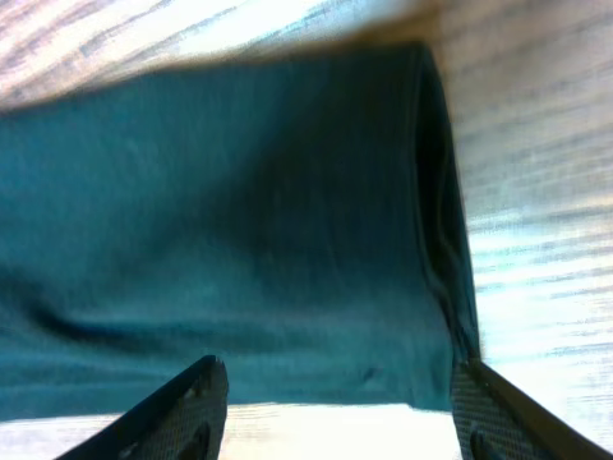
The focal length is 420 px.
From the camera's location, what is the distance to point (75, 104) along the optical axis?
0.143 m

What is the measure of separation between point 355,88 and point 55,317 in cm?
17.9

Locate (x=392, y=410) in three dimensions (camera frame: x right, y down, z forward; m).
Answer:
(0.045, 0.095, 0.213)

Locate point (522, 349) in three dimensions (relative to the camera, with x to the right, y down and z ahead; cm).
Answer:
(9.2, 5.1, 16.9)

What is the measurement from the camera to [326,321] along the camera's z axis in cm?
16.4

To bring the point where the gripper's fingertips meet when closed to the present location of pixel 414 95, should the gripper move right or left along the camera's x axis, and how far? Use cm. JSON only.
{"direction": "right", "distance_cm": 2.3}

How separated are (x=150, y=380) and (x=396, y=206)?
162 mm

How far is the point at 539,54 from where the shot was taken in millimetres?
104

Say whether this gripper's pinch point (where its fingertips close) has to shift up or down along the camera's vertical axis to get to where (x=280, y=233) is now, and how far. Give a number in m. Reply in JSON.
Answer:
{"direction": "up", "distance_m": 0.033}

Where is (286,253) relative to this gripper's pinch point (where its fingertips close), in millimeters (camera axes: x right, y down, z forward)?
(-14, -26, 61)

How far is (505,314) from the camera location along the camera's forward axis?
0.159 m

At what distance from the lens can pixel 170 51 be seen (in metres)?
0.126

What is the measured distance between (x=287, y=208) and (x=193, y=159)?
0.119 ft

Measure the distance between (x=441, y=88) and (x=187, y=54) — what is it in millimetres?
75

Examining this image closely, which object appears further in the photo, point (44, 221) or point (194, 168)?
point (44, 221)

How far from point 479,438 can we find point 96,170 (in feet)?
0.485

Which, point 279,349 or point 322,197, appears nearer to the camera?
point 322,197

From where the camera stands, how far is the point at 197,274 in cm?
17.0

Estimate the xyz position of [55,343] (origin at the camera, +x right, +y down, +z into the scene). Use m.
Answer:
(-0.122, 0.055, 0.211)

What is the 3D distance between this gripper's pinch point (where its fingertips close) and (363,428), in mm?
158

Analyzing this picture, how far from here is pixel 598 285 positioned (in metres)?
0.142

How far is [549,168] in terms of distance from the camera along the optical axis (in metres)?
0.121

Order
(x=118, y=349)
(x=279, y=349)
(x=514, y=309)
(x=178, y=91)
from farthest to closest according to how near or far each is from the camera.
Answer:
1. (x=118, y=349)
2. (x=279, y=349)
3. (x=514, y=309)
4. (x=178, y=91)

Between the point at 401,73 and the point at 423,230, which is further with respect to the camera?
the point at 423,230

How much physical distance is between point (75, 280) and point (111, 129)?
0.079 meters

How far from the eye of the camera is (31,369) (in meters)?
0.234

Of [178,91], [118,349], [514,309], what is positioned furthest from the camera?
[118,349]
